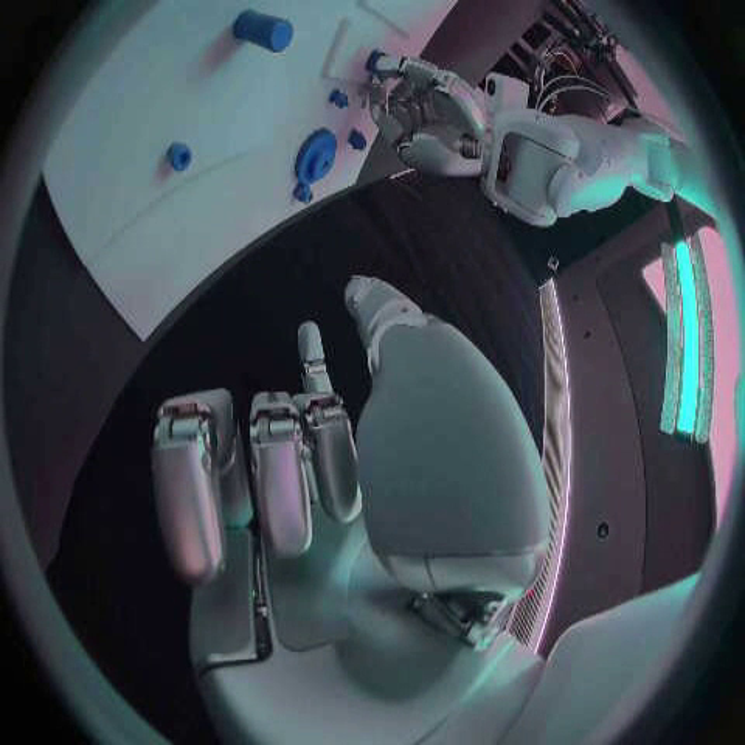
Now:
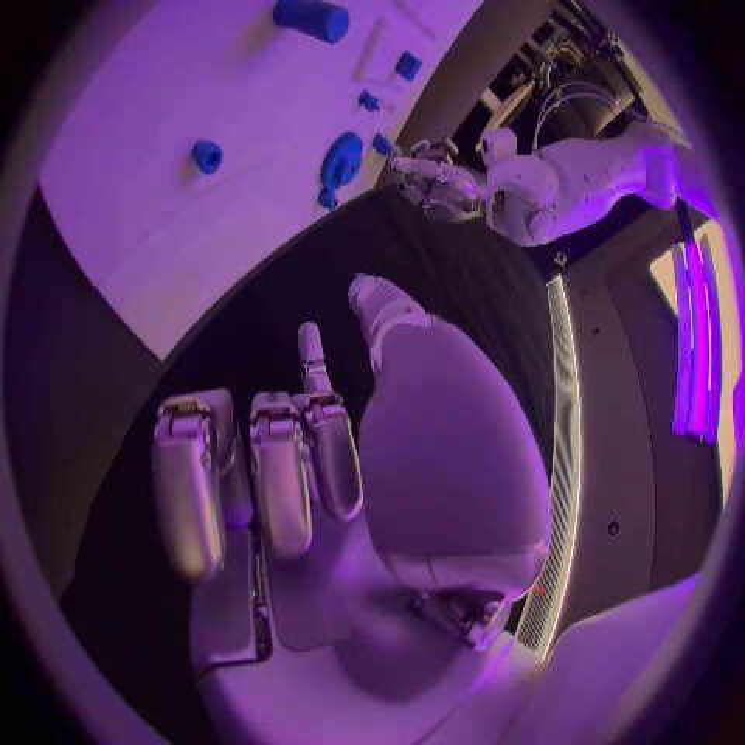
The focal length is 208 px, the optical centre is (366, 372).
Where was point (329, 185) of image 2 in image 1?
[304, 180]
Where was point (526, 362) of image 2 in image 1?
[516, 364]
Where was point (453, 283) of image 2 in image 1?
[442, 284]
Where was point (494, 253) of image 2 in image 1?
[485, 256]
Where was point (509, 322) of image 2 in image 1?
[499, 324]
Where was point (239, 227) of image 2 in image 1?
[215, 218]
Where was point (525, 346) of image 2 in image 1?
[515, 349]
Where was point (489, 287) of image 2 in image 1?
[479, 290]
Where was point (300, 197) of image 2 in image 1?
[275, 192]
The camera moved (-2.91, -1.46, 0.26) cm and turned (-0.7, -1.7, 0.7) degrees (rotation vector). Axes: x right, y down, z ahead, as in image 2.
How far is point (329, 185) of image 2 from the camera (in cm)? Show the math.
Same point in image 1: (304, 180)
Lens distortion: too large to triangulate
Depth ~ 19.9 cm
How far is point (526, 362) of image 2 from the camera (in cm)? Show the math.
Same point in image 1: (516, 364)
Lens distortion: too large to triangulate
Depth ~ 110.2 cm
